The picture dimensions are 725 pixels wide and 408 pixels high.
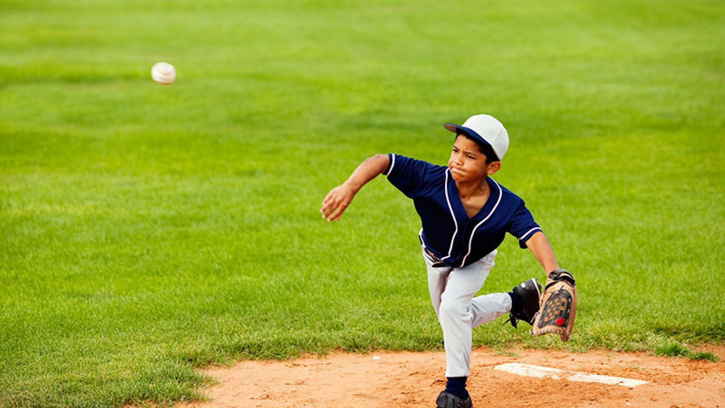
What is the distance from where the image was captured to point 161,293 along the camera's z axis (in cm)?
1559

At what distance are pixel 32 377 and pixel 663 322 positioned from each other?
570 cm

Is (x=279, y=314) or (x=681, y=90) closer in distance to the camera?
(x=279, y=314)

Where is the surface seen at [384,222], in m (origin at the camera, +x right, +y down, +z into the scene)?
(0.28, 0.25, 20.73)

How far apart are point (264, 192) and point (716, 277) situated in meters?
8.69

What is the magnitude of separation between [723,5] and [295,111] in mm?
30889

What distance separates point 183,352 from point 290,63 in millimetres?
31888

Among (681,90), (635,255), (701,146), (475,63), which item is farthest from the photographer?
(475,63)

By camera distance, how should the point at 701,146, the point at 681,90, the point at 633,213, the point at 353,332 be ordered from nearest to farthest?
the point at 353,332
the point at 633,213
the point at 701,146
the point at 681,90

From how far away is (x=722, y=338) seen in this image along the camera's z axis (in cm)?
1363

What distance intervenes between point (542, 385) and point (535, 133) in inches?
785

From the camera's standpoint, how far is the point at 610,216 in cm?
2095

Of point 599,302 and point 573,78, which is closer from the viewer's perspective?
point 599,302

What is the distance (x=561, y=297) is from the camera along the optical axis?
356 inches

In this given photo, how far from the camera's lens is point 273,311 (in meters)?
14.6

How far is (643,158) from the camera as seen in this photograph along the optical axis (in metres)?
27.0

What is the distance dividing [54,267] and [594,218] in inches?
290

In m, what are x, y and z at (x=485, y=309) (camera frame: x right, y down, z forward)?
(0.84, 0.73, 10.84)

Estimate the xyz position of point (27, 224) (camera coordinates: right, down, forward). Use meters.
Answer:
(-4.30, 0.26, 20.20)

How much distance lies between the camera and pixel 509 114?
110 ft

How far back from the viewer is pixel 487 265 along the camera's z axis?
1066 centimetres

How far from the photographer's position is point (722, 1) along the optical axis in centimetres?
6281

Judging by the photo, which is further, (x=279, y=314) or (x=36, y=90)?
(x=36, y=90)
